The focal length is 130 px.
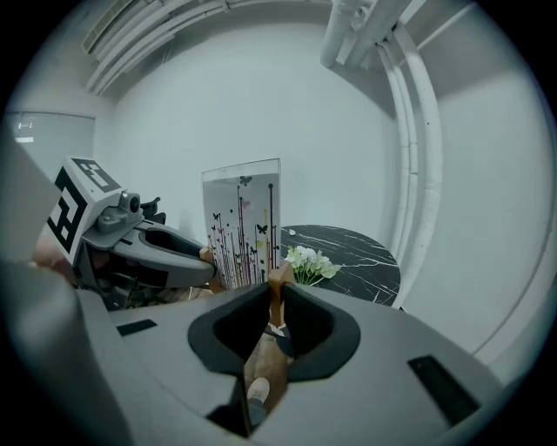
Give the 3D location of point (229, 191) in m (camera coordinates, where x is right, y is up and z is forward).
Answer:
(-0.048, 0.029, 0.122)

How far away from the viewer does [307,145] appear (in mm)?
807

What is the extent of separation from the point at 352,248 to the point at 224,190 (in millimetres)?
631

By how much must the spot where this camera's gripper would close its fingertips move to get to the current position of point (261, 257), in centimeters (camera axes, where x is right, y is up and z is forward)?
(-0.9, 1.9, 1.4)

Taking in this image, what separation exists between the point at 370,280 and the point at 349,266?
9.9 cm

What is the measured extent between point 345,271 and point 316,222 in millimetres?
550

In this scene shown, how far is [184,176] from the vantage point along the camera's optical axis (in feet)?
3.064

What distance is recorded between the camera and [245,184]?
114 millimetres

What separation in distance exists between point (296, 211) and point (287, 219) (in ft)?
0.300

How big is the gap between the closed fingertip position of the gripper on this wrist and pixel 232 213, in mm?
73

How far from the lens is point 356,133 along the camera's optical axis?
0.742 metres

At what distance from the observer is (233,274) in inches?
5.27

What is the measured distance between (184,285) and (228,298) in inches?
2.70

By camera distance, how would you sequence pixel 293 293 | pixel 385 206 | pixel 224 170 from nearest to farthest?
pixel 293 293 → pixel 224 170 → pixel 385 206

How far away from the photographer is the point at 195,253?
153 mm

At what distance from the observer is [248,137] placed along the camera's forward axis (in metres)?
0.820

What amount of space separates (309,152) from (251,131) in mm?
427

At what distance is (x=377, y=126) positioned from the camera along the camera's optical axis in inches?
27.64

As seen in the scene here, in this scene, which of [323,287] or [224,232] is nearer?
[224,232]

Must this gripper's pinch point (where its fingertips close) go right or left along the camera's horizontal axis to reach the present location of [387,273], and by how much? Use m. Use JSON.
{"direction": "right", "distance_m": 0.400}

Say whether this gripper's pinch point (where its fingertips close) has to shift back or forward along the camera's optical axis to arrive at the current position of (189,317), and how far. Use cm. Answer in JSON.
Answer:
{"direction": "back", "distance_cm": 5.7}

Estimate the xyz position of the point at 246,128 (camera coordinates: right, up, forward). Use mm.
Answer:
(-227, 655, 802)

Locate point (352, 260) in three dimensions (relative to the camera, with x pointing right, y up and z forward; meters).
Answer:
(0.303, -0.162, 0.486)

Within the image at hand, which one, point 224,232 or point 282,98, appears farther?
point 282,98

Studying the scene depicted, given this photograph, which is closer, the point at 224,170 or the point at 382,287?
the point at 224,170

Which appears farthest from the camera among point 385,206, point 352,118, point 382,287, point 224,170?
point 385,206

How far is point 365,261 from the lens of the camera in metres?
0.467
